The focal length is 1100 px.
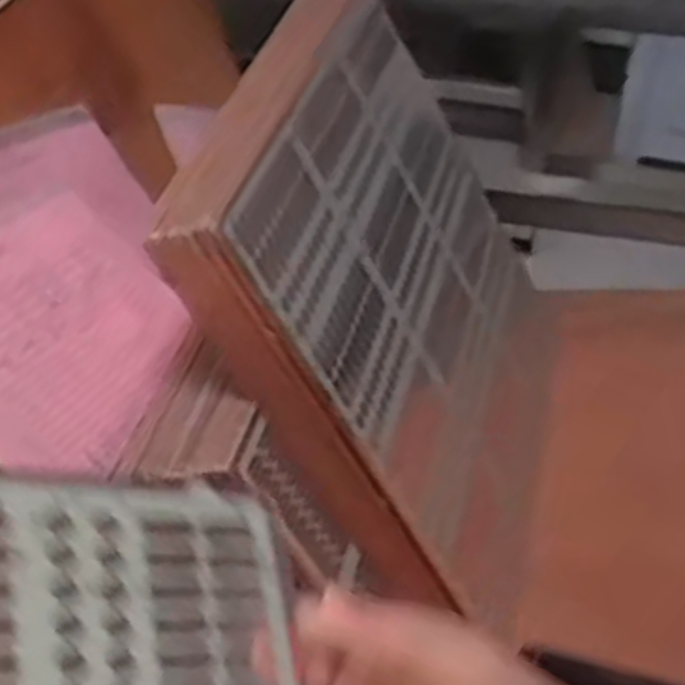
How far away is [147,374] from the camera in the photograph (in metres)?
0.686

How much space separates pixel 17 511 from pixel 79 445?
0.902 ft

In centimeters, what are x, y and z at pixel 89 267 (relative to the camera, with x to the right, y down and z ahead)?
(-16.3, -4.8, 70.1)

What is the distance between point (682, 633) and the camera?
2.441 feet

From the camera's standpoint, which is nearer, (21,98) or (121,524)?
(121,524)

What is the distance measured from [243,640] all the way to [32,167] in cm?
43.6

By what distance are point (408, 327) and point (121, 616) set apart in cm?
45.3

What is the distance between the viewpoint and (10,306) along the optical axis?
2.102ft

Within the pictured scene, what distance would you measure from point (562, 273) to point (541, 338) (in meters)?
0.148

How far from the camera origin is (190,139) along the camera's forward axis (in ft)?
2.231

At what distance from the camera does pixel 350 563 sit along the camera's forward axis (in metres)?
0.698

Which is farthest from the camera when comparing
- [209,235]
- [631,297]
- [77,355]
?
[631,297]

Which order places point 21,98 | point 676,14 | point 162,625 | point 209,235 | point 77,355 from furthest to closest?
point 676,14 → point 21,98 → point 77,355 → point 209,235 → point 162,625

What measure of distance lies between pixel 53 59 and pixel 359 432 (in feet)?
1.131

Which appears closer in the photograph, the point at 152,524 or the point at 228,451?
the point at 152,524

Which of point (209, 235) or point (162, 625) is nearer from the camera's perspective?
point (162, 625)

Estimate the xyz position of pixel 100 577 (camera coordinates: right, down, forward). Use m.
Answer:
(-0.078, 0.076, 0.348)

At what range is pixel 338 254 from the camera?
711 millimetres

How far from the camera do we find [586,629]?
2.413ft

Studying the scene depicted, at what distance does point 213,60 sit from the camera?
37.93 inches

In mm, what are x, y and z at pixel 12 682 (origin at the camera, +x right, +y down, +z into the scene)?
(-97, 100, 314)

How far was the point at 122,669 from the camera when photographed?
0.336m

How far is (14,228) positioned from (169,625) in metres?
0.390
